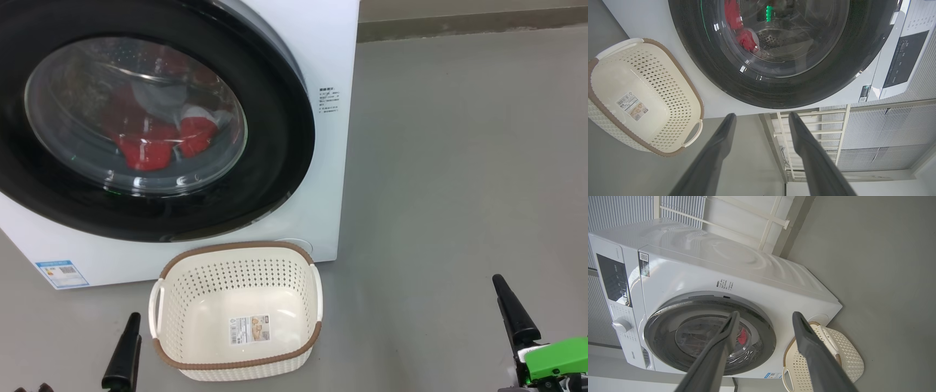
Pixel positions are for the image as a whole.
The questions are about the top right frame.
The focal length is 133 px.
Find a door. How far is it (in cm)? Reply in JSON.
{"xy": [832, 76], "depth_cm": 36.3}
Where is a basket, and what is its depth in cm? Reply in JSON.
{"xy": [670, 89], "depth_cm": 48.2}
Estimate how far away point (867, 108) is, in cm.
176.2
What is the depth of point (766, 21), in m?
0.40
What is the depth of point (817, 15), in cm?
33.8
